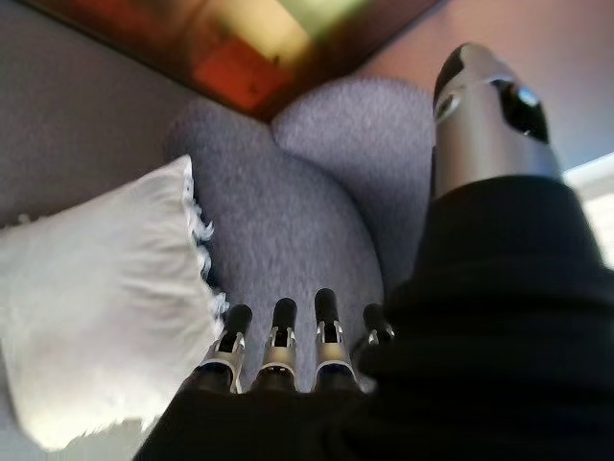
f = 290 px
Question: Say how far the cushion seen at (96, 297) is from the point at (396, 200). (in inches) Round it. Answer in JSON.
Answer: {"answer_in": 30}

Question: Which object, the point at (352, 198) or the cushion seen at (96, 297), has more distance to the camera? Answer in JSON.
Answer: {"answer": "point at (352, 198)"}

Question: The point at (299, 49) is it farther from camera than the point at (331, 109)? Answer in JSON.
Answer: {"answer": true}

Question: Give the 3D distance separating the point at (184, 298) and the point at (331, 109). (in inches) Round it. Answer in JSON.
Answer: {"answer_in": 19}

Question: Need depth of the point at (72, 230) from the camera. (in inches) Round it. Answer in JSON.
Answer: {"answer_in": 17}

